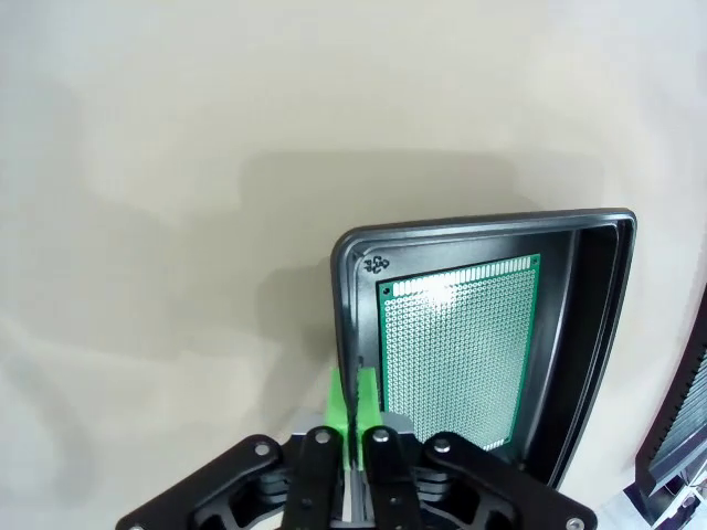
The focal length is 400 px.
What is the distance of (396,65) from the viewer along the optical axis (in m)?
0.131

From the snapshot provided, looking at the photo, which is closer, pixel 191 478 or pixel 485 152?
pixel 191 478

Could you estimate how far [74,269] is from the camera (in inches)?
5.04

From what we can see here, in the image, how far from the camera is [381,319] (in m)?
0.148

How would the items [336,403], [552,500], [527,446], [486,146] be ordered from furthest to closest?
[527,446] > [486,146] > [336,403] > [552,500]

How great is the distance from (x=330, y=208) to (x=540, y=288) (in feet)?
0.329

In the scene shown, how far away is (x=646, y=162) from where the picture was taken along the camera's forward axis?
0.590 feet

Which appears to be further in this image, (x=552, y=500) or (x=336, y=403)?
(x=336, y=403)

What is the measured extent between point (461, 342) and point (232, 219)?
105mm

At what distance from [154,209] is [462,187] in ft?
0.393

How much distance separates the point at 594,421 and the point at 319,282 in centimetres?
26.4

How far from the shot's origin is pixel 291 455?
0.100 meters

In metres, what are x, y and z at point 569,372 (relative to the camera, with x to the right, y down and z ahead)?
(0.107, 0.051, 0.174)

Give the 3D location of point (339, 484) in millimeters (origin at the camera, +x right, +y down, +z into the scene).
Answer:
(-3, 52, 88)

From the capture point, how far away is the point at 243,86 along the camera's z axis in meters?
0.122

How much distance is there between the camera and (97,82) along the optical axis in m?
0.106

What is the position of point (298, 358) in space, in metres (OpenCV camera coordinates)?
(-0.024, 0.038, 0.169)

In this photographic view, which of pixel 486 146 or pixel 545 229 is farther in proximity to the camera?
pixel 486 146

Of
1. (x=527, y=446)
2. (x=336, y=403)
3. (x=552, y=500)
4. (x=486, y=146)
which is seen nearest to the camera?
(x=552, y=500)

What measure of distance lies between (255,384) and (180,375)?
34 mm

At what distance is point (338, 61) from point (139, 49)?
0.070 metres

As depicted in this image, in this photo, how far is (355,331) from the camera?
0.119 metres

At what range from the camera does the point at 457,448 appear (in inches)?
3.84
